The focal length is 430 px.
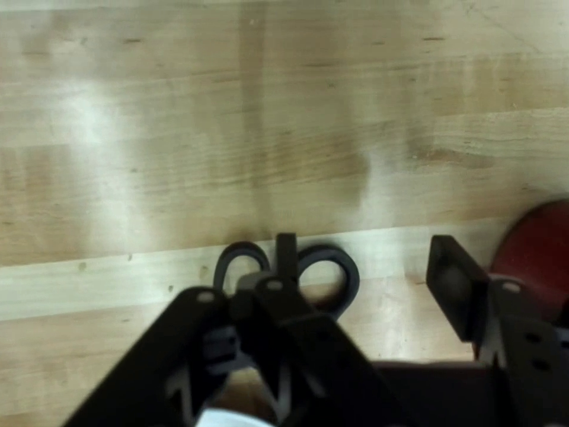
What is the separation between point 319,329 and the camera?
0.095 m

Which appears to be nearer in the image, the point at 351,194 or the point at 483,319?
the point at 483,319

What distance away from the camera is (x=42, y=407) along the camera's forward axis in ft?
0.726

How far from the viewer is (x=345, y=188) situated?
0.684 feet

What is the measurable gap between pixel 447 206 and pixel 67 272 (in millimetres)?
186

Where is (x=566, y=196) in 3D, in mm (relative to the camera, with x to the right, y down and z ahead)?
(146, -9, 224)

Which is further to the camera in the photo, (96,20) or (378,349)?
(378,349)

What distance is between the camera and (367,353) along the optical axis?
23.7 centimetres

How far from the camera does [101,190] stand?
19.5 cm

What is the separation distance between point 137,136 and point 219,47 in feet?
0.170

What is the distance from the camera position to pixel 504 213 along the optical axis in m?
0.222

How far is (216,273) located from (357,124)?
0.096 meters

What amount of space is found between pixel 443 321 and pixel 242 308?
0.513ft

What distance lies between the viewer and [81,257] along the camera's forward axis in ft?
0.663

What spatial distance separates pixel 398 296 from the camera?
229 millimetres

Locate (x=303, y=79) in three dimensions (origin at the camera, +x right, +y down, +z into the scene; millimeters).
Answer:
(8, -59, 191)

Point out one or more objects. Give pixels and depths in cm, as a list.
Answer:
- wooden table (156, 166): 19.5 cm
- black scissors (328, 252): 21.0 cm

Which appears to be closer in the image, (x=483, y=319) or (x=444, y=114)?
(x=483, y=319)
